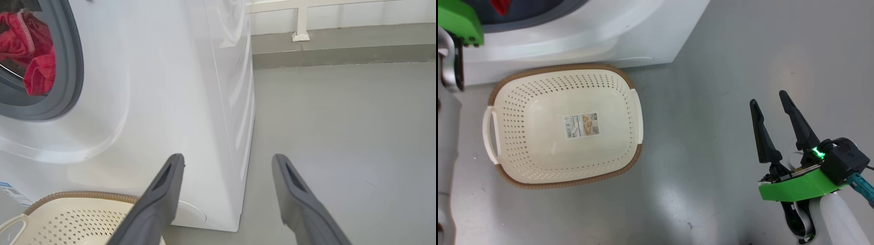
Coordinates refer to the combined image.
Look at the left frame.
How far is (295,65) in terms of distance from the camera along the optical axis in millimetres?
873

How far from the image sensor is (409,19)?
2.854 feet

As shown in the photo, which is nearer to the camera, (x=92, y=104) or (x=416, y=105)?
(x=92, y=104)

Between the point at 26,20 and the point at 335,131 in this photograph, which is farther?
the point at 335,131

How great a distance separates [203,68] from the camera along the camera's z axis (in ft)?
0.685

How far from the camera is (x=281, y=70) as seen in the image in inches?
34.29

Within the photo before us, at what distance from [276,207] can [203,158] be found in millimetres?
258

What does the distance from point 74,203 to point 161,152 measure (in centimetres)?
26.4

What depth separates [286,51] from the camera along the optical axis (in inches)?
33.69

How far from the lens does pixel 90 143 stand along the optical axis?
33.1 centimetres

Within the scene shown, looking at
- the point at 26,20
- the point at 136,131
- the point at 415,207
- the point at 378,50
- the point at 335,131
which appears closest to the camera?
the point at 136,131

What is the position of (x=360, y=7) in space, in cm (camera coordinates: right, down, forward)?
(57.7, -46.4, 87.5)

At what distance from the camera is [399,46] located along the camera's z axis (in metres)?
0.755

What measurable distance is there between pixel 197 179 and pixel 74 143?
201 mm

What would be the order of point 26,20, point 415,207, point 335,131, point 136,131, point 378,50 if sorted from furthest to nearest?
1. point 378,50
2. point 335,131
3. point 415,207
4. point 26,20
5. point 136,131

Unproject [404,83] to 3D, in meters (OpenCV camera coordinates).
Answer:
(0.593, -0.125, 0.684)

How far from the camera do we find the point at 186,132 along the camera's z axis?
0.838 feet

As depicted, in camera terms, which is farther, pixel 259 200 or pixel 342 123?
pixel 342 123

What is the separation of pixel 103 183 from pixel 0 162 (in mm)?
222

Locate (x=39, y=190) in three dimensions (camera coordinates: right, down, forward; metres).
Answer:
(-0.375, 0.142, 0.455)

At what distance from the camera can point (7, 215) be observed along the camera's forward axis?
22.26 inches

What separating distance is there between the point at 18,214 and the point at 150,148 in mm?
555

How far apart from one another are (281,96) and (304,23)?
339 millimetres
